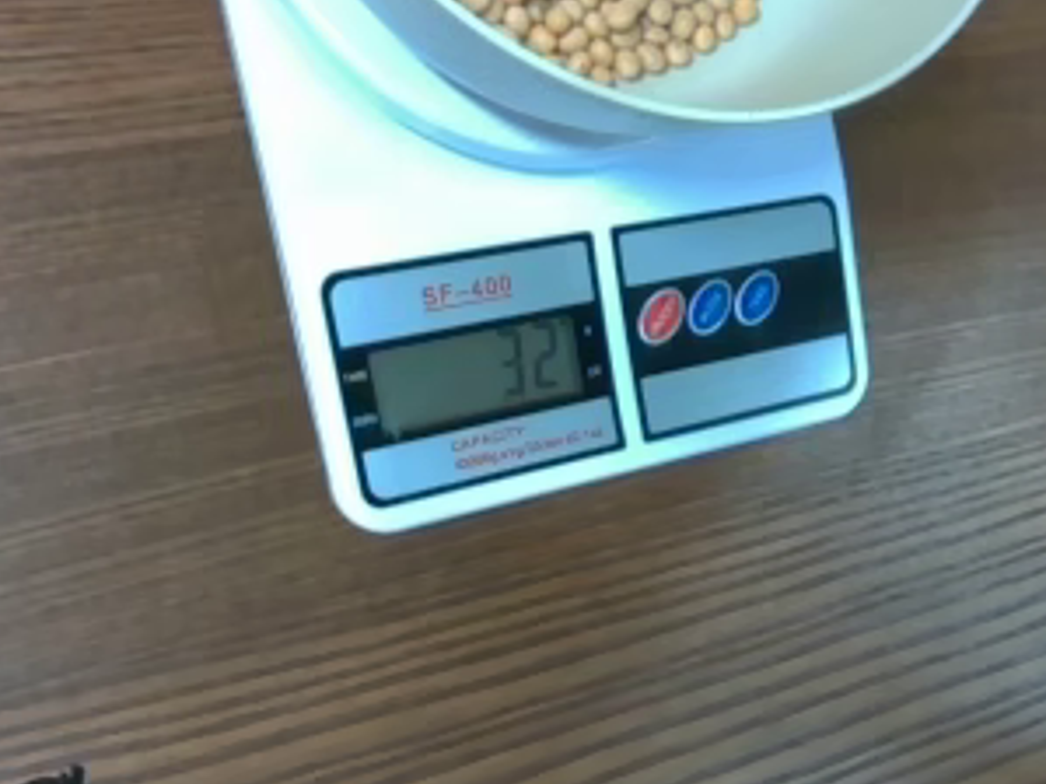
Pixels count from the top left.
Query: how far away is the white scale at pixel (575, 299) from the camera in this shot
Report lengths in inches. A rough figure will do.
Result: I'd say 11 in.
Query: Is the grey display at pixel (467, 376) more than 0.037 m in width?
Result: No
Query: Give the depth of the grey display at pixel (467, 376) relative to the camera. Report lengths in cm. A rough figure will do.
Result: About 27 cm from the camera.
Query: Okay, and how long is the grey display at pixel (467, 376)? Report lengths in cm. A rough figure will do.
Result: It comes to about 5 cm.
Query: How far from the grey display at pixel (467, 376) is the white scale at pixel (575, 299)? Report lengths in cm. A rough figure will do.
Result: My estimate is 3 cm.
